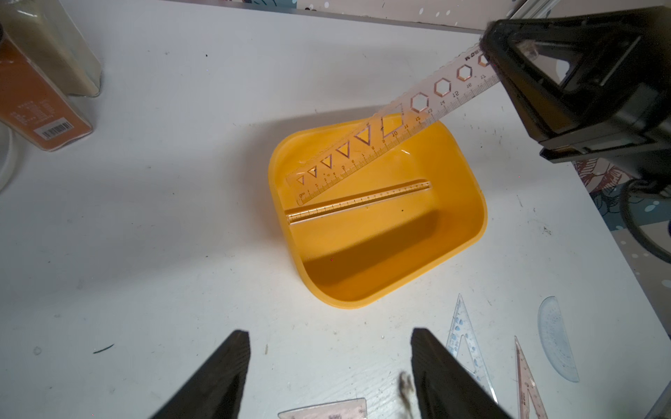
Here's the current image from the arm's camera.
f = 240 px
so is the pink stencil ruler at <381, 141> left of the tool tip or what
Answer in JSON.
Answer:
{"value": false}
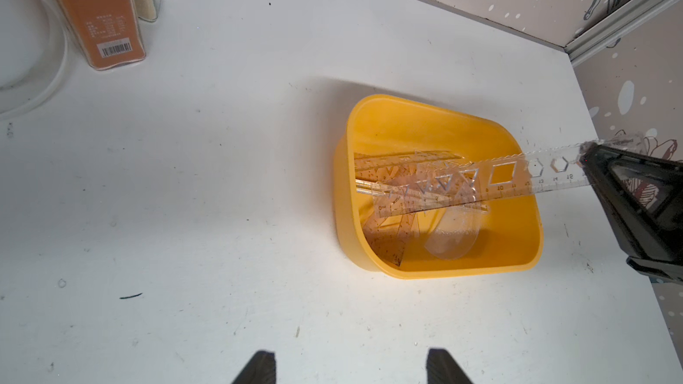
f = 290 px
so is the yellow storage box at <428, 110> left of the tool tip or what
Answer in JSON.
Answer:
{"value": false}
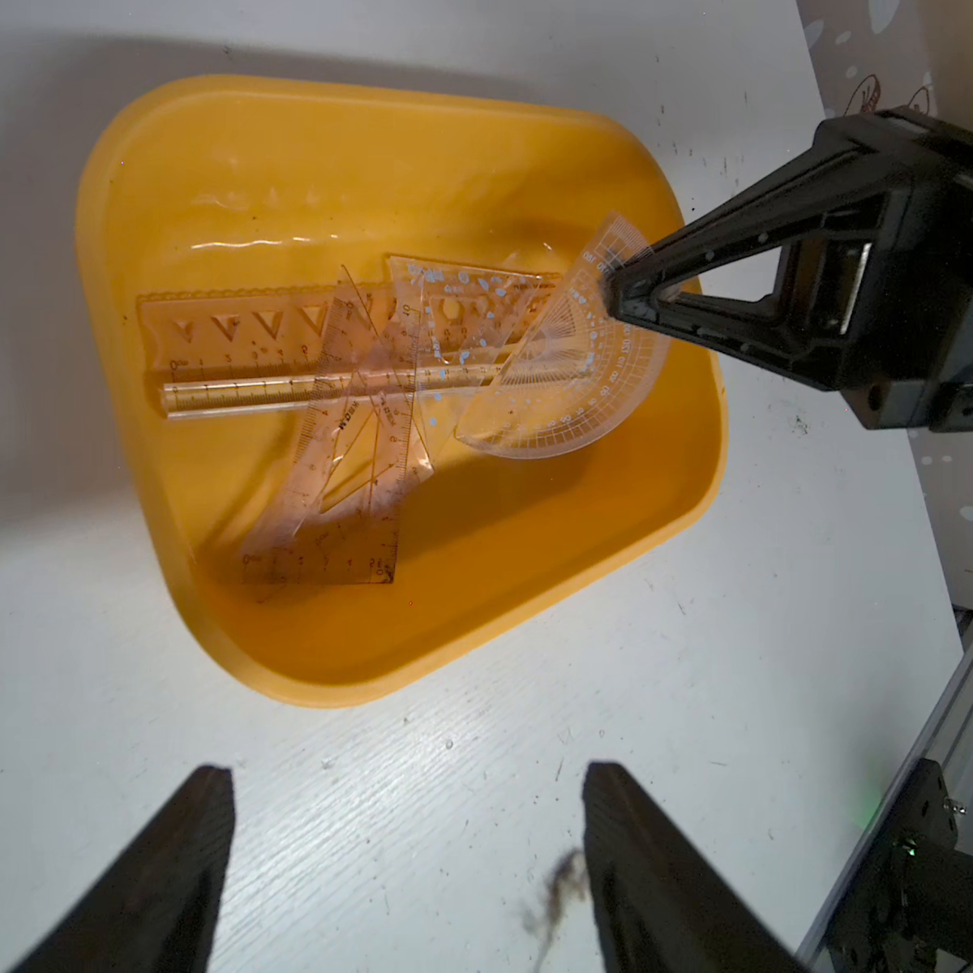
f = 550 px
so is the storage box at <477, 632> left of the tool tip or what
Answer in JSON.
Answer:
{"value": false}
